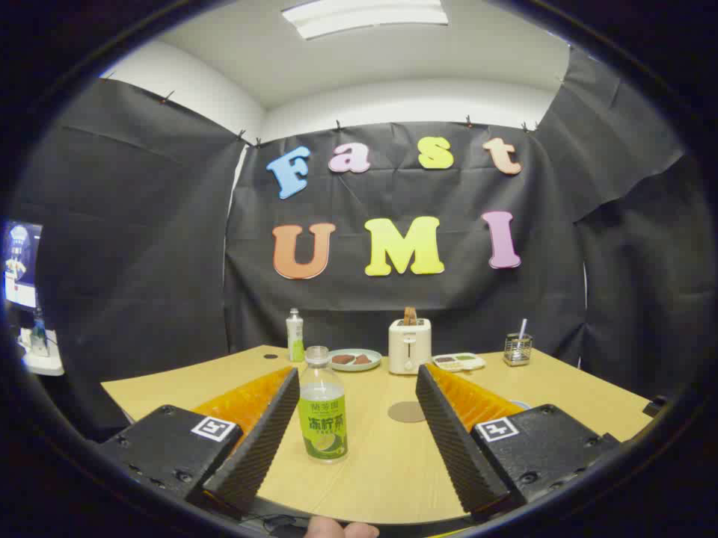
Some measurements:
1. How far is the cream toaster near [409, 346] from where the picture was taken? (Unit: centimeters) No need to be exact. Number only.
60
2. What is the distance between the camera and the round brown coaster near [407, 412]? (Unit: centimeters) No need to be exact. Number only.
37
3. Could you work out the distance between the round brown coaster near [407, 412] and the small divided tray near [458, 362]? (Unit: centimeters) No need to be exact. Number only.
33
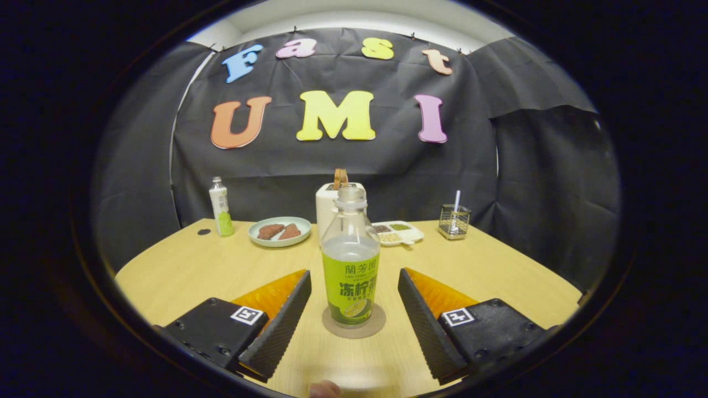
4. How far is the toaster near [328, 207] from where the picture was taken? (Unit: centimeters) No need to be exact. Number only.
38
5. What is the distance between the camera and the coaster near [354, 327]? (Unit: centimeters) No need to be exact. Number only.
18
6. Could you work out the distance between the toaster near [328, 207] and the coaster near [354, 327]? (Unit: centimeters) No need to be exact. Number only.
28
